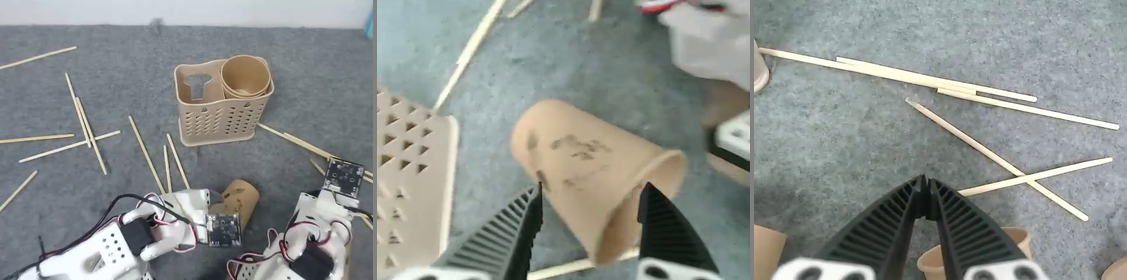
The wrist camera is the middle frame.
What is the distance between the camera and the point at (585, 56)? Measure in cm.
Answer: 21.2
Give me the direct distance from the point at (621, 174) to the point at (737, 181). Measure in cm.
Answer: 8.2
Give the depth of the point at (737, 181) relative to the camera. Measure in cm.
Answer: 15.5
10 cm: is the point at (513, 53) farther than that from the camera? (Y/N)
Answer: Y
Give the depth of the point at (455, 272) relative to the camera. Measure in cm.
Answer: 7.2
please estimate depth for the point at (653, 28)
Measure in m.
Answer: 0.196
